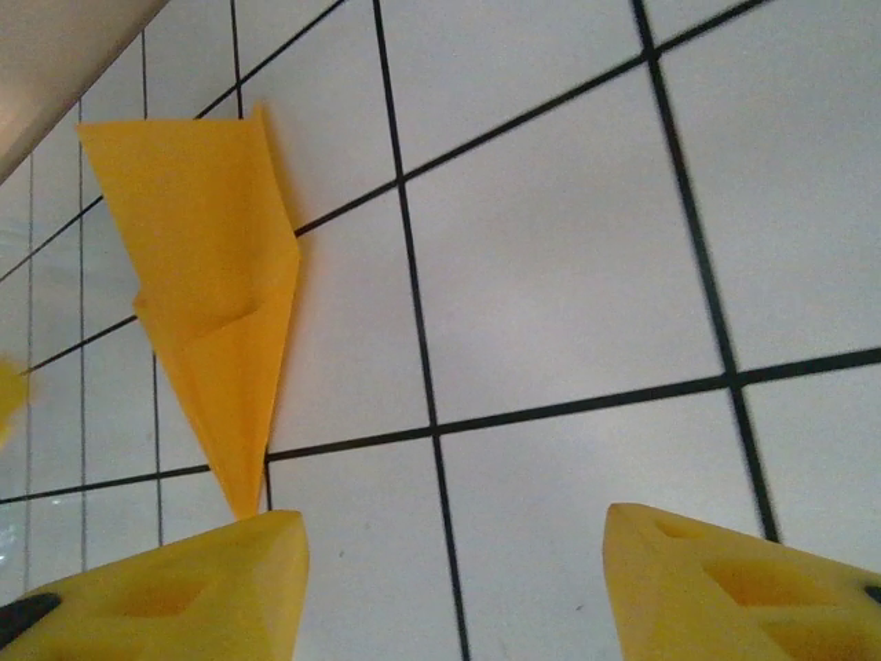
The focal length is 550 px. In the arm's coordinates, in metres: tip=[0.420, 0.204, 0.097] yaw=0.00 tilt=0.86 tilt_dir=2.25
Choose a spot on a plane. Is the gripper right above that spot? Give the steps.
Plane: pixel (220, 289)
Where the gripper would land: (618, 490)
Error right in the picture ≈ -0.179 m
Error up in the picture ≈ 0.087 m
Picture right, in the arm's axes = (cos(yaw), sin(yaw)) = (cos(0.00), sin(0.00)) = (1.000, 0.000)
Picture up, in the arm's axes = (-sin(yaw), cos(yaw)) = (0.000, 1.000)
Move = error right × picture right + error up × picture up = -0.179 × (1.000, 0.000) + 0.087 × (0.000, 1.000) = (-0.179, 0.087) m
New position = tip + move = (0.420, 0.204) + (-0.179, 0.087) = (0.241, 0.291) m
Length of the move = √((-0.179)² + 0.087²) = 0.199 m
Lined up (within 0.02 m)? 0.199 ≥ 0.02, so no
